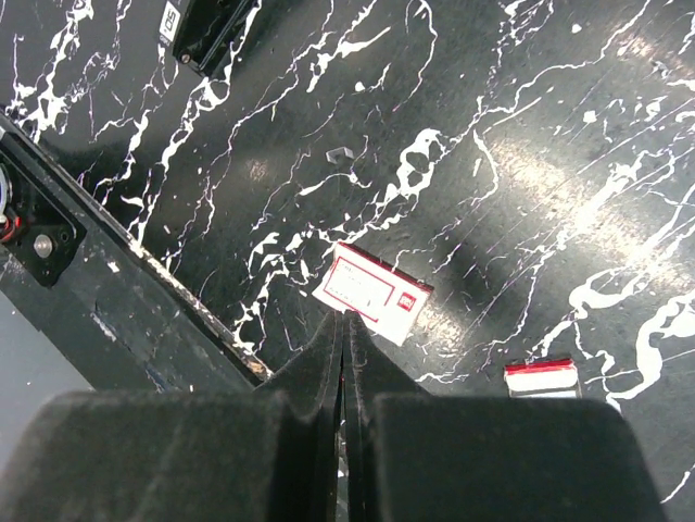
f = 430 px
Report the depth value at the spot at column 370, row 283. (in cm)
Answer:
About 27.1 cm
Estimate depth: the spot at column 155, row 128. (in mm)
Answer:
About 326 mm
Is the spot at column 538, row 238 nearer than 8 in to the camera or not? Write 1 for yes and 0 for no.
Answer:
0
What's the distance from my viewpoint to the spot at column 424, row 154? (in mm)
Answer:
About 264 mm
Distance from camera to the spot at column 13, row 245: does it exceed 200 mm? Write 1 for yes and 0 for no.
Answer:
1
